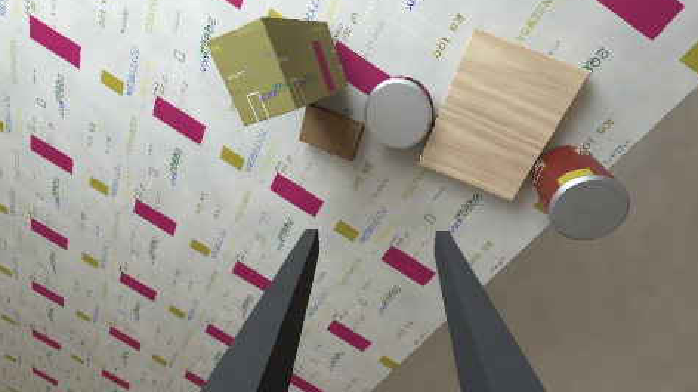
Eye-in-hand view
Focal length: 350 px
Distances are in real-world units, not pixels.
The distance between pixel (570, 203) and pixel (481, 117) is 142 mm.
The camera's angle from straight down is 30°.
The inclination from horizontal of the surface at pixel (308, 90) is 90°.
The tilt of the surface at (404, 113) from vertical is 90°.
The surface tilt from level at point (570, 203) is 0°.
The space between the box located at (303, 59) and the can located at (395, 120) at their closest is 35 mm.
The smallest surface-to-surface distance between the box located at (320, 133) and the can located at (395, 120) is 10 mm.
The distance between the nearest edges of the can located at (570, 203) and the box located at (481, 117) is 6 mm.
